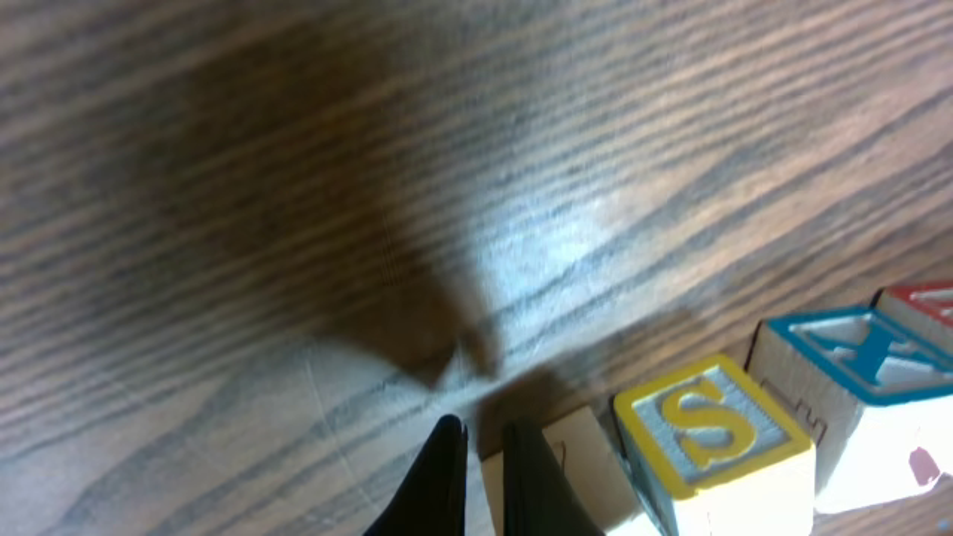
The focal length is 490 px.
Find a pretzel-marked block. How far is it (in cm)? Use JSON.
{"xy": [858, 377], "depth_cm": 9.5}
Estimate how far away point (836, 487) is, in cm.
9.8
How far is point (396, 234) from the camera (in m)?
0.085
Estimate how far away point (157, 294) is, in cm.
8.2
